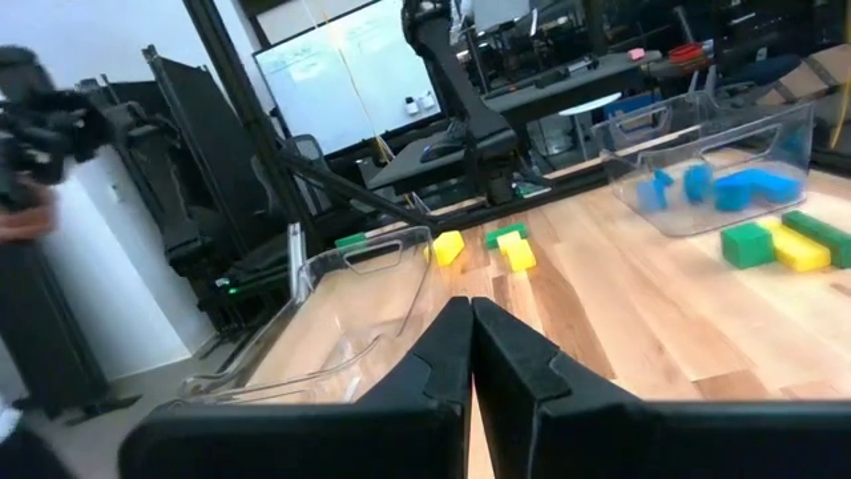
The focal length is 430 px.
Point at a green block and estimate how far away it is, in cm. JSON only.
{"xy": [746, 240], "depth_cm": 38.6}
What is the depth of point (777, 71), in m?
3.11
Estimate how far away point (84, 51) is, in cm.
220.6
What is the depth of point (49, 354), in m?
2.08
